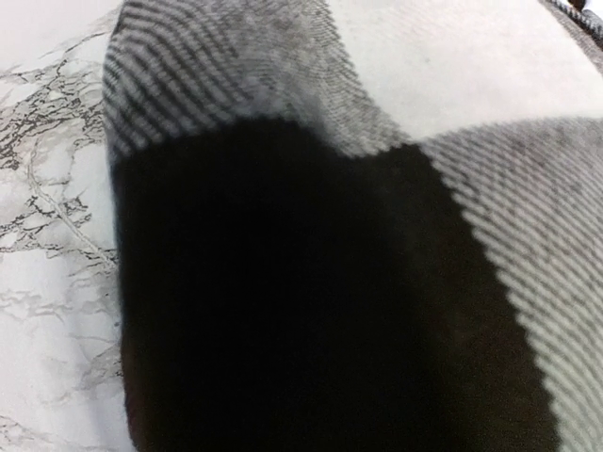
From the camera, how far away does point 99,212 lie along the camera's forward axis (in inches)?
3.86

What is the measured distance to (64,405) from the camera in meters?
0.080

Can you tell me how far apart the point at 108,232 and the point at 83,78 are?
70 millimetres

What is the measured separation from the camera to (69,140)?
0.318 feet

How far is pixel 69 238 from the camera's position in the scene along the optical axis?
9.2 centimetres

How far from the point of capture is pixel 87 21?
0.105 m

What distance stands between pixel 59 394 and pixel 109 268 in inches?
2.06

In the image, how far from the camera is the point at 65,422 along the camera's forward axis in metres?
0.078

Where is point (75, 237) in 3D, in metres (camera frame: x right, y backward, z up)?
(-0.083, -0.093, -0.002)

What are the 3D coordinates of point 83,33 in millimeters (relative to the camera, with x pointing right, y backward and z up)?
(-106, -104, 94)

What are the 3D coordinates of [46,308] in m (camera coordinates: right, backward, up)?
(-0.093, -0.085, -0.027)

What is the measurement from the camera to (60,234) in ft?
0.300

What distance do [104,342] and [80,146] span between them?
0.074 metres

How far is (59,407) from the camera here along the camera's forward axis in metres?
0.079

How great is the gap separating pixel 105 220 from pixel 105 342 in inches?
1.70

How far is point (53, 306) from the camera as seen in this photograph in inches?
3.39
